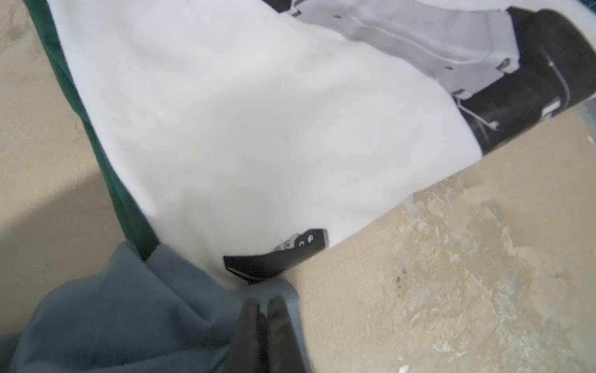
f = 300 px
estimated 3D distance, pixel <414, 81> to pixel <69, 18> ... 6.6 inches.
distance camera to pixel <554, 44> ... 5.5 inches.
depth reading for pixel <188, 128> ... 5.4 inches.
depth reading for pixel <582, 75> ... 5.6 inches.
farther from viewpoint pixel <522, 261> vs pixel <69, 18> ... Pixel <522, 261>.
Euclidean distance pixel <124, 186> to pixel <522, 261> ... 8.8 inches.
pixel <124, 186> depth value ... 5.6 inches.
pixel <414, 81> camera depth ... 5.5 inches.
